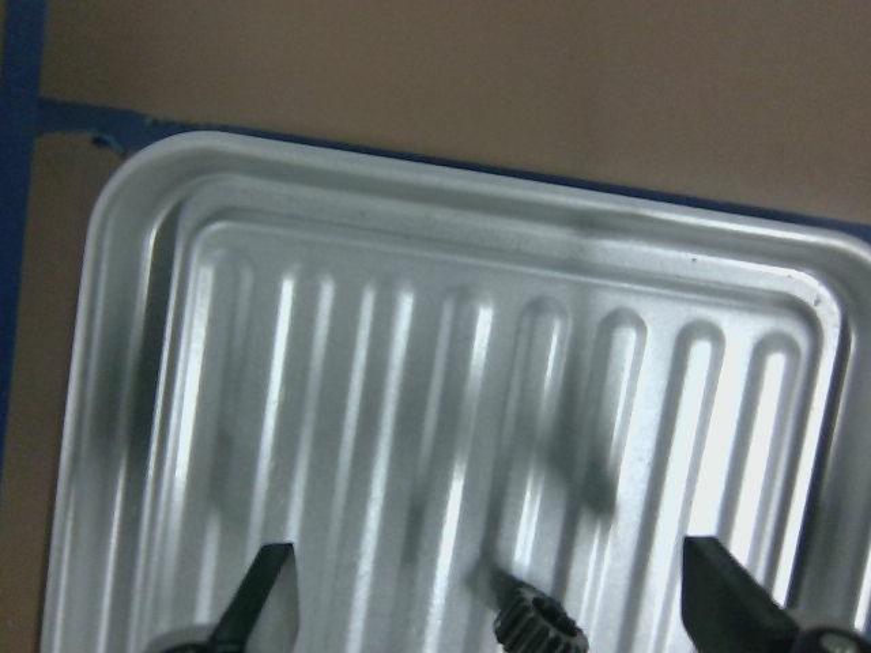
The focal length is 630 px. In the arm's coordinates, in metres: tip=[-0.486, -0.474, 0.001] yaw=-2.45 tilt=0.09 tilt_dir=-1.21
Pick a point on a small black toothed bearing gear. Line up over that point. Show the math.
Small black toothed bearing gear: at (534, 625)
Where the gripper would land: (482, 546)
Gap right in the picture ≈ 0.010 m
Gap up in the picture ≈ -0.013 m
Picture right, in the arm's axes = (cos(yaw), sin(yaw)) = (cos(-2.45), sin(-2.45)) = (-0.770, -0.638)
Picture up, in the arm's axes = (-sin(yaw), cos(yaw)) = (0.638, -0.770)
Move = gap right × picture right + gap up × picture up = 0.010 × (-0.770, -0.638) + (-0.013) × (0.638, -0.770) = (-0.016, 0.004) m
Target = tip + move = (-0.486, -0.474) + (-0.016, 0.004) = (-0.502, -0.470) m
Length of the move = √((-0.016)² + 0.004²) = 0.016 m
Lined up before moving (within 0.02 m)? 0.016 < 0.02, so yes
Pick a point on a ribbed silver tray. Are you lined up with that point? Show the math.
Ribbed silver tray: at (422, 373)
Where the gripper would land: (482, 546)
Gap right in the picture ≈ -0.015 m
Gap up in the picture ≈ 0.046 m
Picture right, in the arm's axes = (cos(yaw), sin(yaw)) = (cos(-2.45), sin(-2.45)) = (-0.770, -0.638)
Picture up, in the arm's axes = (-sin(yaw), cos(yaw)) = (0.638, -0.770)
Move = gap right × picture right + gap up × picture up = -0.015 × (-0.770, -0.638) + 0.046 × (0.638, -0.770) = (0.041, -0.026) m
Target = tip + move = (-0.486, -0.474) + (0.041, -0.026) = (-0.445, -0.500) m
Length of the move = √(0.041² + (-0.026)²) = 0.049 m
Lined up (within 0.02 m)? 0.049 ≥ 0.02, so no
